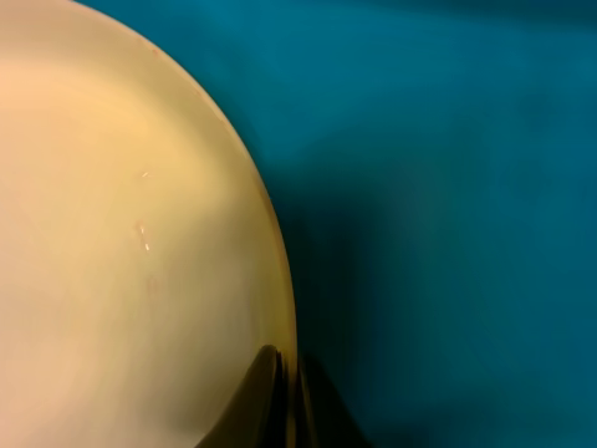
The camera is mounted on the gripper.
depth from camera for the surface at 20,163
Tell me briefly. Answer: Roughly 11cm.
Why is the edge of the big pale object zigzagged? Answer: It isn't; the edge is smoothly curved.
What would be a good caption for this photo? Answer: Dark gripper tips meet the curved edge of a smooth, pale object against a teal background.
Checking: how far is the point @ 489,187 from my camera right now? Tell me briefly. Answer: Roughly 11cm from the viewpoint.
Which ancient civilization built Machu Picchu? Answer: The Inca
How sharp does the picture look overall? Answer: Rather soft and blurry
